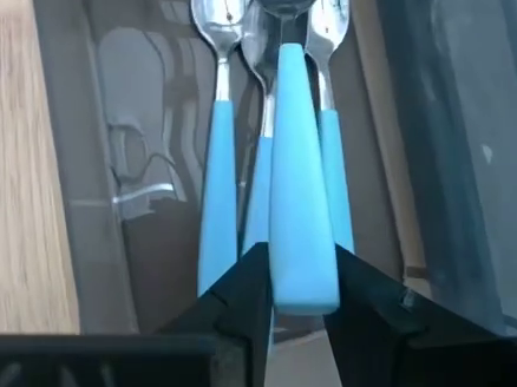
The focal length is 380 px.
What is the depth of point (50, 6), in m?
0.153
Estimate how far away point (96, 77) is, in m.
0.155
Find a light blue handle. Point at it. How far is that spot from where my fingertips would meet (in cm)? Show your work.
Where the fingertips would meet: pixel (294, 255), depth ≈ 10.9 cm
Light blue handle: pixel (222, 189), depth ≈ 14.5 cm
Ahead = object depth − fingertip depth = 14.5 − 10.9 = 3.6 cm
Right of the fingertips ≈ -2.4 cm
Down from the fingertips ≈ -1.9 cm
Total distance = √(ahead² + right² + down²) = √(3.6² + (-2.4)² + (-1.9)²) = 4.7 cm
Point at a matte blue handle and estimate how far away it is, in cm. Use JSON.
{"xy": [332, 148], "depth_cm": 15.5}
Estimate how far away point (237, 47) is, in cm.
16.5
